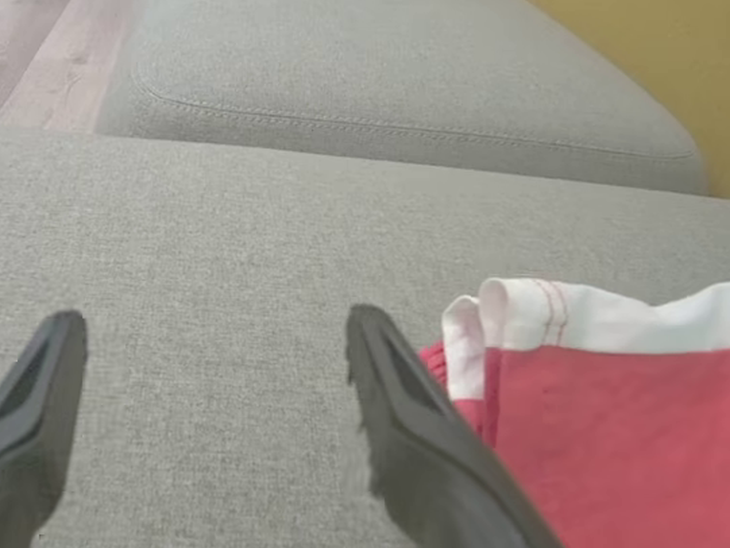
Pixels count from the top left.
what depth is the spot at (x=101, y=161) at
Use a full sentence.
From where the picture was taken, the spot at (x=101, y=161) is about 35.0 centimeters away.
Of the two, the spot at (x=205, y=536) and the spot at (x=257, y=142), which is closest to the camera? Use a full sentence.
Looking at the spot at (x=205, y=536) and the spot at (x=257, y=142), what sits nearer the lens is the spot at (x=205, y=536).
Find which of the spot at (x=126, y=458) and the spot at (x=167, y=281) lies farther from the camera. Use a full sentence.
For the spot at (x=126, y=458) versus the spot at (x=167, y=281), the deeper object is the spot at (x=167, y=281).
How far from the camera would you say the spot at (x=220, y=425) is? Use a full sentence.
The photo places the spot at (x=220, y=425) at a depth of 21.0 centimeters.
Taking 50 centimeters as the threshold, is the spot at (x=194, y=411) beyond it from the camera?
no
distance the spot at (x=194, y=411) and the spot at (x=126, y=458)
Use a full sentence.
From the spot at (x=194, y=411) to the spot at (x=126, y=458) it is 2.9 centimeters.
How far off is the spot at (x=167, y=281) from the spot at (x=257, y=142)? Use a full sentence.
The segment joining the spot at (x=257, y=142) and the spot at (x=167, y=281) has a length of 30.3 centimeters.
